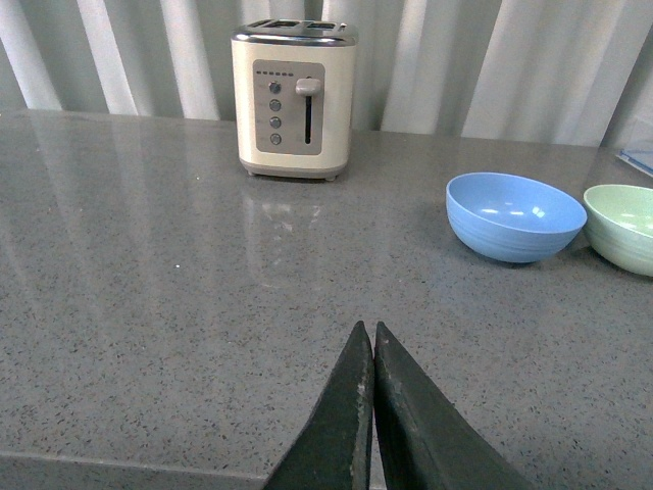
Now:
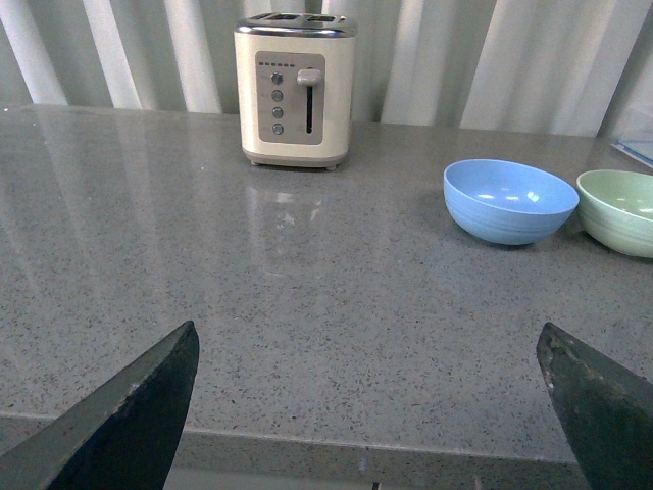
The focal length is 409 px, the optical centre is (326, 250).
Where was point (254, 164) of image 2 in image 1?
[251, 175]
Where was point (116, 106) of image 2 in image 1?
[112, 112]
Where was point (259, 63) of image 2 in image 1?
[257, 72]
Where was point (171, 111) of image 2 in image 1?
[168, 118]
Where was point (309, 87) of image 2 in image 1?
[308, 96]
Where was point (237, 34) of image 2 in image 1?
[234, 41]
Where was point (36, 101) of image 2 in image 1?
[30, 106]
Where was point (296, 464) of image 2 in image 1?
out of view
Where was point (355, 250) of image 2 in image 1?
[354, 268]
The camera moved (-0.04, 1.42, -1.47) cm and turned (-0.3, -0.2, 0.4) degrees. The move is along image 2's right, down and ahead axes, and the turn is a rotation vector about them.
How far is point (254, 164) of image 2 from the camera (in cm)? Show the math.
In image 1: (251, 175)
Lens distortion: small
With the camera's turn undone = (251, 175) rotated by (0.3, 0.2, -0.4) degrees = (252, 173)
Parallax in y = 173 - 164 = 9 px, too small to triangulate
Depth by eye ≈ 58.4 cm
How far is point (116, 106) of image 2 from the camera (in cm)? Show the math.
In image 1: (112, 112)
Lens distortion: small
With the camera's turn undone = (112, 112) rotated by (0.3, 0.2, -0.4) degrees = (112, 111)
Parallax in y = 111 - 106 = 5 px, too small to triangulate
Depth by eye ≈ 82.3 cm
